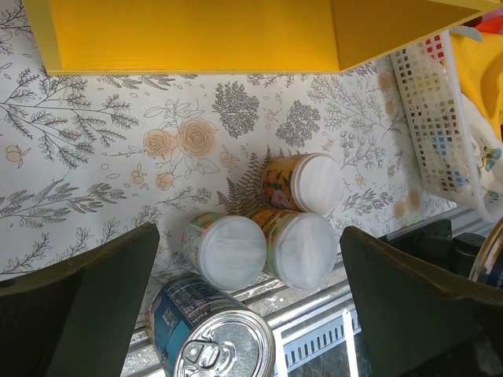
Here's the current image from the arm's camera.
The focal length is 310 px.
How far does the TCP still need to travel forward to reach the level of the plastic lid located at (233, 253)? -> 5.3 cm
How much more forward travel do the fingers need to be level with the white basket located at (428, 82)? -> 30.6 cm
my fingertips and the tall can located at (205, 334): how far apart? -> 11.8 cm
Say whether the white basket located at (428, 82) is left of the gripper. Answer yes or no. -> no
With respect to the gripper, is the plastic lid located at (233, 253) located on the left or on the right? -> left
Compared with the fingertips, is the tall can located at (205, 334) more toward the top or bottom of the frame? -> bottom
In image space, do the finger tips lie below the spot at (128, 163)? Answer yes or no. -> yes
